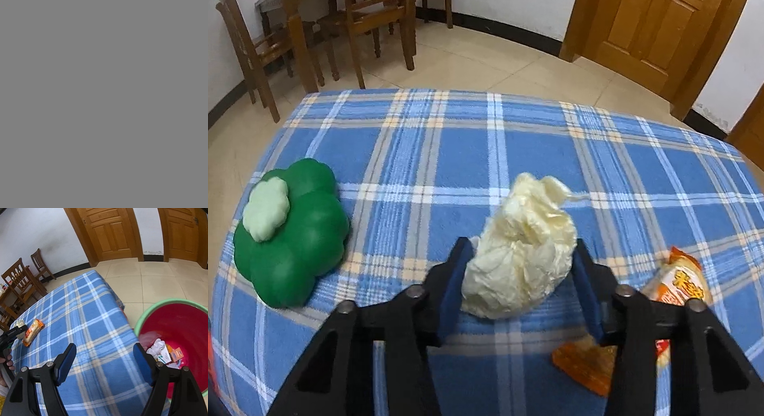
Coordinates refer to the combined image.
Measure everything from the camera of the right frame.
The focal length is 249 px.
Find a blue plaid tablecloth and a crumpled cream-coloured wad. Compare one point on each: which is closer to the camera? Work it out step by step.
Blue plaid tablecloth: at (453, 156), depth ~ 16.4 cm
Crumpled cream-coloured wad: at (522, 256), depth ~ 9.6 cm
Comparison: 9.6 < 16.4
Closer: crumpled cream-coloured wad
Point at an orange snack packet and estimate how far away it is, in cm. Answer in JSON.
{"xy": [679, 284], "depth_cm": 10.7}
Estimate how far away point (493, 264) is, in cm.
9.4
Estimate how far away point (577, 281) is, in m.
0.097
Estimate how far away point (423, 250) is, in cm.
12.1
